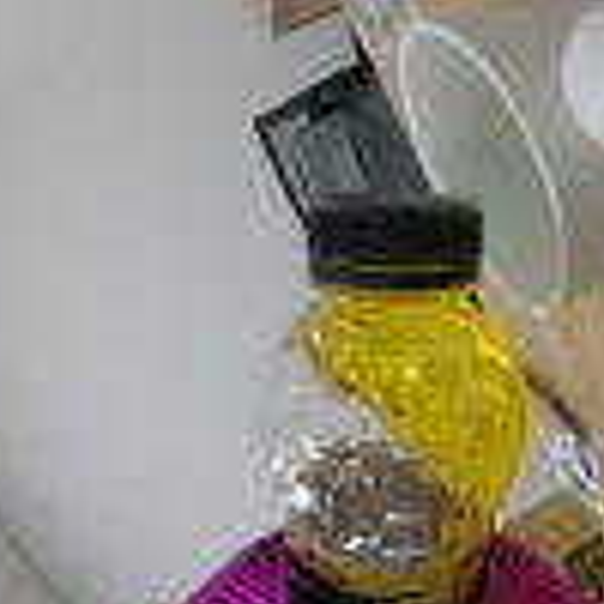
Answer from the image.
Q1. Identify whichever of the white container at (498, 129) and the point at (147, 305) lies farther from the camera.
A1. point at (147, 305)

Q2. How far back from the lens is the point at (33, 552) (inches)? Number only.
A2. 74.6

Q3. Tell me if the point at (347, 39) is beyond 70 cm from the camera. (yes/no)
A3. yes

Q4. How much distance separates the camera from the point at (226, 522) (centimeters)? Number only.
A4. 182.1

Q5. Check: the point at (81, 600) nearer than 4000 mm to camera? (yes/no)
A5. yes

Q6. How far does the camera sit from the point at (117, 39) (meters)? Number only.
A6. 1.470

